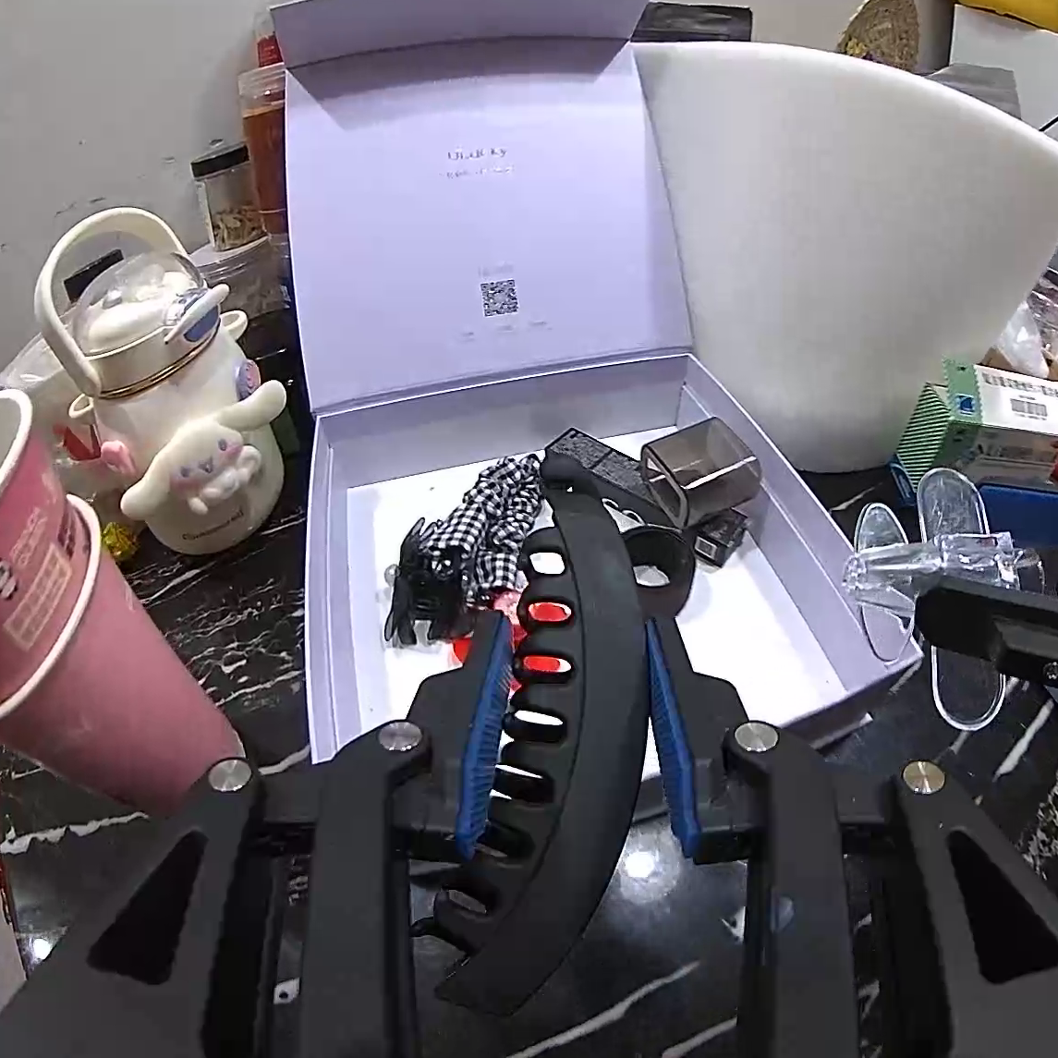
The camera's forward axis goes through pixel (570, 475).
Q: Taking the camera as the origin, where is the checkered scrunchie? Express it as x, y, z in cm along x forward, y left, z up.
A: (26.9, 3.8, -1.5)
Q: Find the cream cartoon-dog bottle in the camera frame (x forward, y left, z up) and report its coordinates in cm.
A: (21.7, 18.3, 3.2)
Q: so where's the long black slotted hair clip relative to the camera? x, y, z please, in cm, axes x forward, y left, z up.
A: (10.0, -0.1, -4.8)
